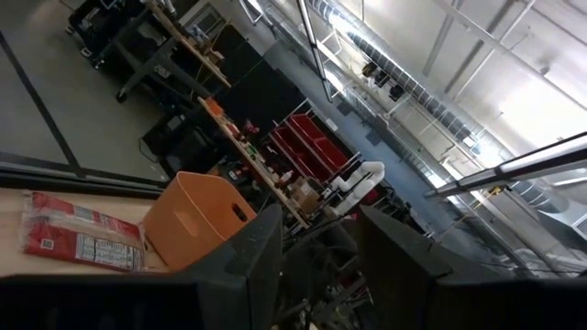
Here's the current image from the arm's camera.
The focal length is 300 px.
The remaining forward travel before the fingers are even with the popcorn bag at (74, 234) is 248 mm.
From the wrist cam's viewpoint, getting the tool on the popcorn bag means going down.
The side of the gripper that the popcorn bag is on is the left.
